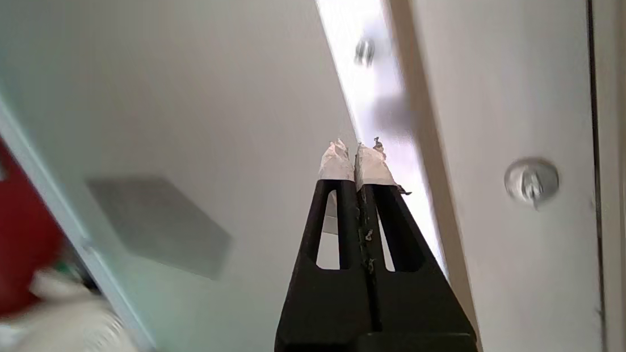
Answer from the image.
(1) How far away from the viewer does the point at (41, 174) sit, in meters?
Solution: About 0.504 meters.
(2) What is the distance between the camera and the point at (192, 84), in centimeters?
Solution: Approximately 40.0 centimeters.
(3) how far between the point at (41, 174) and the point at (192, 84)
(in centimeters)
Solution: approx 27.9 centimeters
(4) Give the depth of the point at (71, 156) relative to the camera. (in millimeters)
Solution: Close to 487 millimeters.
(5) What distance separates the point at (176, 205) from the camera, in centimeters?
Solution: Estimated at 47.8 centimeters.
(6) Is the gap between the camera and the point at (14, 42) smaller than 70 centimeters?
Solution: Yes.
